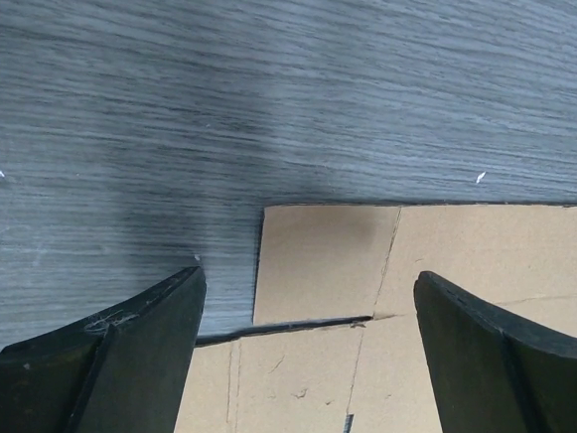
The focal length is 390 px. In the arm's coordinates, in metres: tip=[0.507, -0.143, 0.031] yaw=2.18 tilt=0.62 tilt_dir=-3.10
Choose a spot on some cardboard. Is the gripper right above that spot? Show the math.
Cardboard: at (269, 399)
Where the gripper would land: (293, 257)
Gap right in the picture ≈ -0.011 m
Gap up in the picture ≈ -0.075 m
Picture right, in the arm's axes = (cos(yaw), sin(yaw)) = (cos(2.18), sin(2.18)) = (-0.572, 0.820)
Picture up, in the arm's axes = (-sin(yaw), cos(yaw)) = (-0.820, -0.572)
Move = gap right · picture right + gap up · picture up = -0.011 · (-0.572, 0.820) + (-0.075) · (-0.820, -0.572) = (0.068, 0.034) m
Target = tip + move = (0.507, -0.143) + (0.068, 0.034) = (0.575, -0.109) m
Distance to move = √(0.068² + 0.034²) = 0.076 m
Lined up (within 0.02 m)? 0.076 ≥ 0.02, so no
